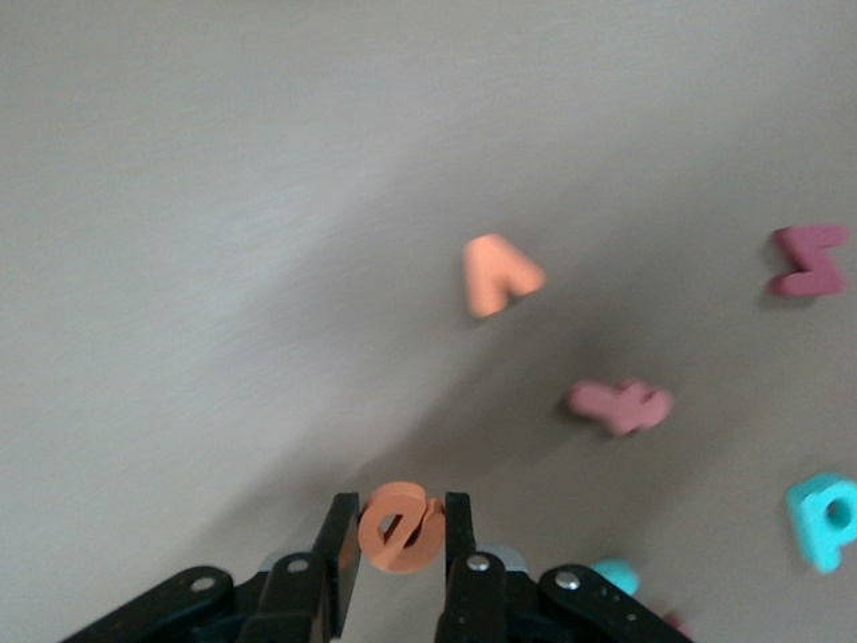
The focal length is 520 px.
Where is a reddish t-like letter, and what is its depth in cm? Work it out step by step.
Pixel: (620, 403)
Endpoints: (619, 385), (619, 436)
Apparent size = 436 − 385 = 51 px
Actual size ≈ 1.8 cm
Distance from the camera = focal length × actual size / apparent size = 520 × 1.8 / 51 = 18.4 cm
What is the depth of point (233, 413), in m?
0.17
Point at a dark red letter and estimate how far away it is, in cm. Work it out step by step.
Pixel: (809, 260)
Endpoints: (807, 297), (809, 226)
Apparent size = √((809 − 807)² + (297 − 226)²) = 71 px
Actual size ≈ 2.5 cm
Distance from the camera = focal length × actual size / apparent size = 520 × 2.5 / 71 = 18.3 cm
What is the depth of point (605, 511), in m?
0.19
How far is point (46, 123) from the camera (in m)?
0.16
